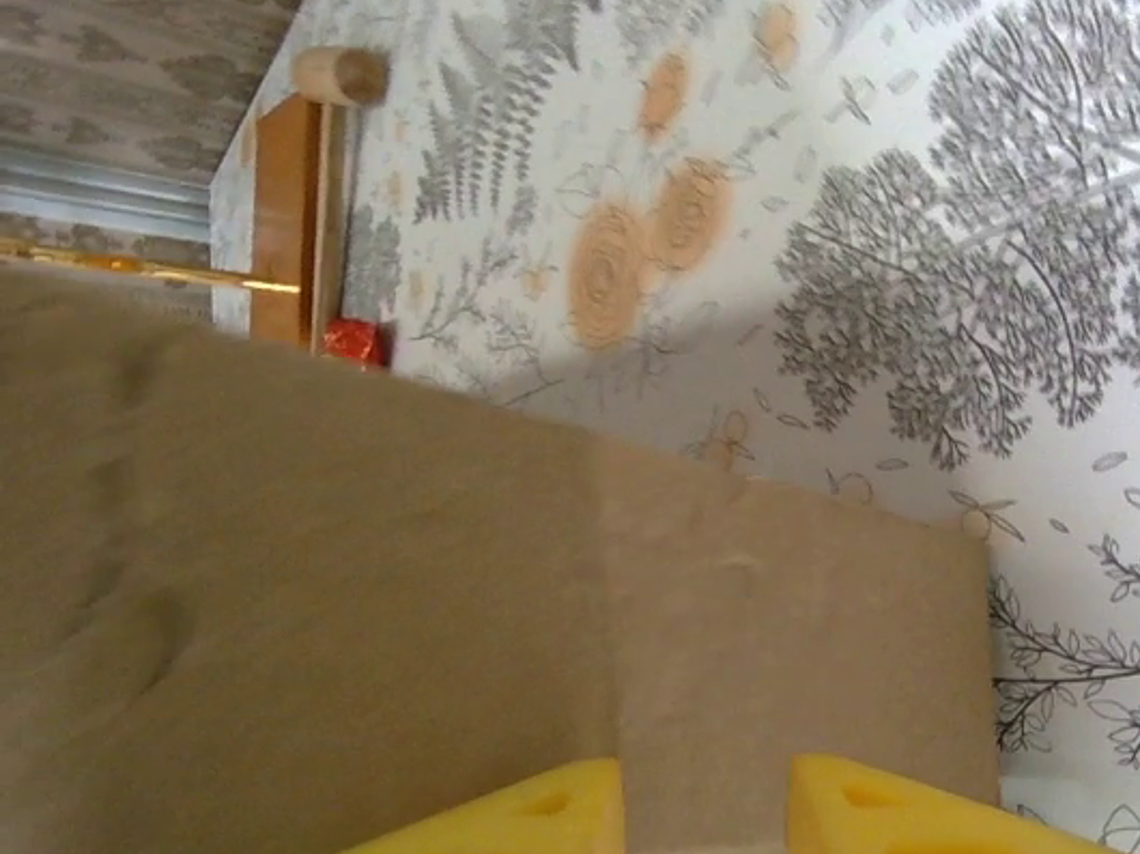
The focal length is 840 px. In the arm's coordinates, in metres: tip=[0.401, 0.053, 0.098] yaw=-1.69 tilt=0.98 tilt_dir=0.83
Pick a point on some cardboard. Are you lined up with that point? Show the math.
Cardboard: pixel (317, 601)
Going straight down, the gripper lands at: (1076, 692)
Error right in the picture ~ -0.011 m
Error up in the picture ~ 0.023 m
Picture right, in the arm's axes = (cos(yaw), sin(yaw)) = (cos(-1.69), sin(-1.69)) = (-0.119, -0.993)
Picture up, in the arm's axes = (-sin(yaw), cos(yaw)) = (0.993, -0.119)
Move = error right * picture right + error up * picture up = -0.011 * (-0.119, -0.993) + 0.023 * (0.993, -0.119) = (0.024, 0.008) m
Goal = tip + move = (0.401, 0.053) + (0.024, 0.008) = (0.425, 0.061) m
Length of the move = sqrt(0.024**2 + 0.008**2) = 0.025 m
Lined up (within 0.02 m)? 0.025 >= 0.02, so no
